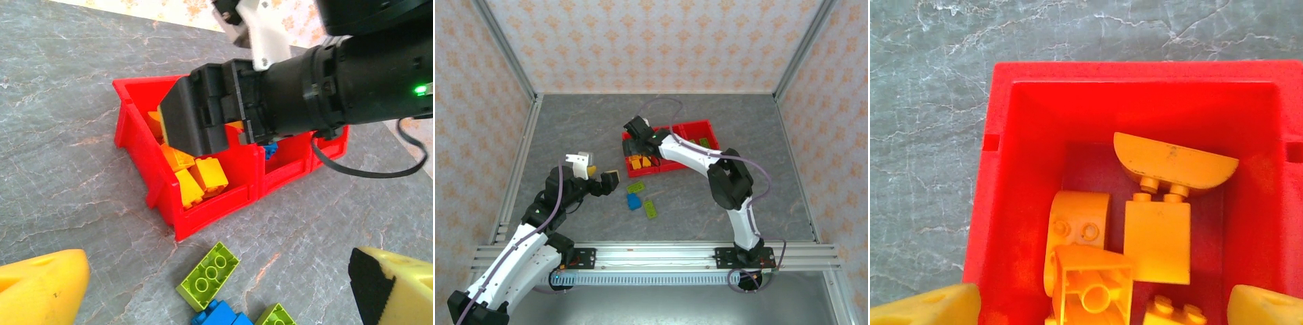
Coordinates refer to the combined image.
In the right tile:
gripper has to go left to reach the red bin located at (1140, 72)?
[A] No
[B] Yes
A

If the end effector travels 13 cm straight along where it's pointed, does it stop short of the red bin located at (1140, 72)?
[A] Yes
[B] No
B

